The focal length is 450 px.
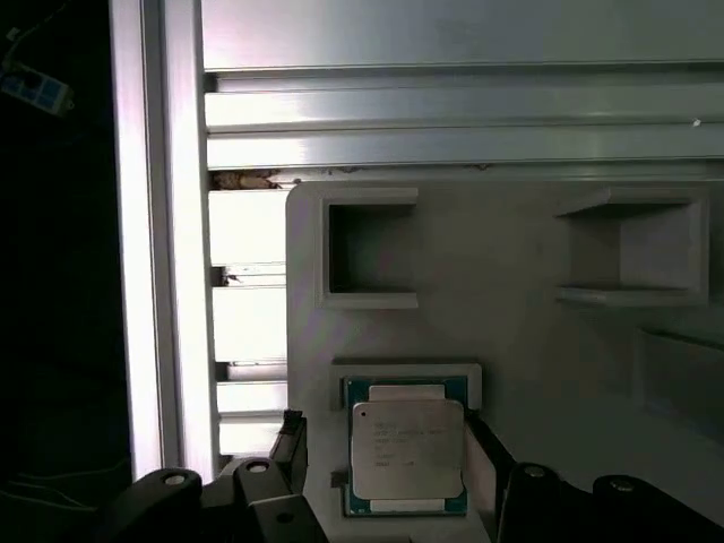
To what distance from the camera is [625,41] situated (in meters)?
0.18

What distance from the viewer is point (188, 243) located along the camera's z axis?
0.612ft

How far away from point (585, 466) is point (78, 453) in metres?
1.17

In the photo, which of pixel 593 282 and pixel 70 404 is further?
pixel 70 404

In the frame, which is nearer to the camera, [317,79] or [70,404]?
[317,79]

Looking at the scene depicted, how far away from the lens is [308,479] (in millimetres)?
182

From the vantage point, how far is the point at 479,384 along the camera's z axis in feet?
0.56

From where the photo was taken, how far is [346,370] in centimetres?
17.1

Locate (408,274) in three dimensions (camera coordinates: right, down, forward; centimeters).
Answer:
(2.0, -0.2, 18.1)

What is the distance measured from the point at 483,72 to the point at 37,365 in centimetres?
117.5

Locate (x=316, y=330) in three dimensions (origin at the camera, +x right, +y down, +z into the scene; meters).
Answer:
(-0.018, 0.021, 0.182)

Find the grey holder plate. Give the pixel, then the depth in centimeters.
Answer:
[520, 327], 18.1 centimeters

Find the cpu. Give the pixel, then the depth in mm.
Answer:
(408, 451), 168 mm

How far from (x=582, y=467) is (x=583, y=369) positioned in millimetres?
41

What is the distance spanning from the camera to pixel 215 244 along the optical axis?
0.19 m

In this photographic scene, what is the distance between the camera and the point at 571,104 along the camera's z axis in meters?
0.18

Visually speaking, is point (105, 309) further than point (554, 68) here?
Yes

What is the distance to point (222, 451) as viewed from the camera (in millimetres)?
190

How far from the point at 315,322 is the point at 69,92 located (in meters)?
1.10
